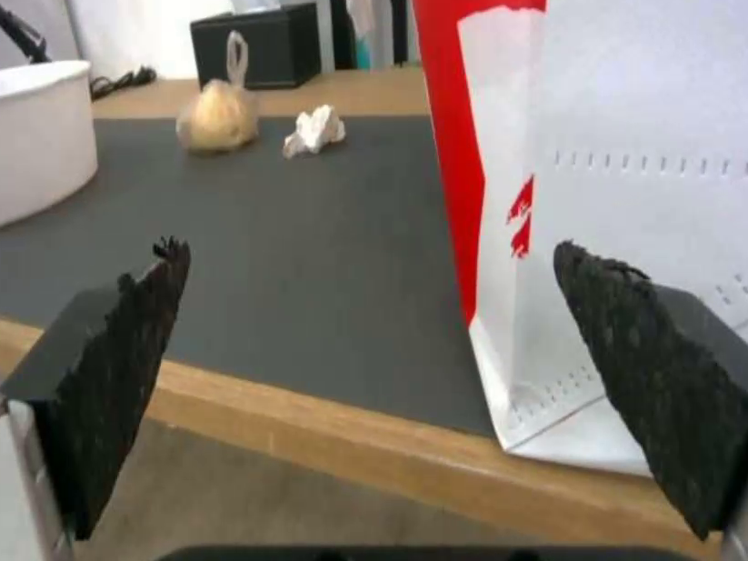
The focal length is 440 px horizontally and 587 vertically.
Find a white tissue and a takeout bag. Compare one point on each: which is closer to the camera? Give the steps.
White tissue: at (318, 128), depth ~ 46.7 cm
Takeout bag: at (597, 60), depth ~ 12.8 cm
Compare the depths: 12.8 < 46.7
Answer: takeout bag
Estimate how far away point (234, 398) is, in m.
0.226
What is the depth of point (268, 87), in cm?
75.2
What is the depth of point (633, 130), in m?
0.129
